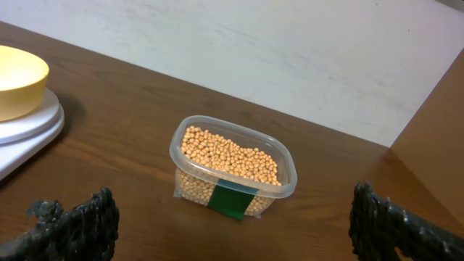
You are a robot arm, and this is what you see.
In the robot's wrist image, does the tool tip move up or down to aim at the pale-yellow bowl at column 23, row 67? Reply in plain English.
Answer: From the wrist cam's viewpoint, getting the tool on the pale-yellow bowl means going up.
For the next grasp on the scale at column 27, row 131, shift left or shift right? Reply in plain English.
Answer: With respect to the fingers, the scale is located on the left.
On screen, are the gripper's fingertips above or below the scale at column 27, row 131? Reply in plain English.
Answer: The gripper's fingertips appear below the scale at column 27, row 131 in the picture.
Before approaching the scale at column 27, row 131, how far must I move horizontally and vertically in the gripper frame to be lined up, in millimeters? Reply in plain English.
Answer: The alignment correction needed for the scale at column 27, row 131 in the gripper's own frame is 226 millimeters to the left and 39 millimeters down.
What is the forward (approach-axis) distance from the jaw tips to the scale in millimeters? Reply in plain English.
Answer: Counting only the direction the gripper points, the scale is ahead of the jaw tips by 162 millimeters.
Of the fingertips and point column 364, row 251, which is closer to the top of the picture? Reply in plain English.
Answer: The fingertips are closer to the top edge than point column 364, row 251.
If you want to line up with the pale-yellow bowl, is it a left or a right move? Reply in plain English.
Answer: To center on the pale-yellow bowl, the arm must translate left.
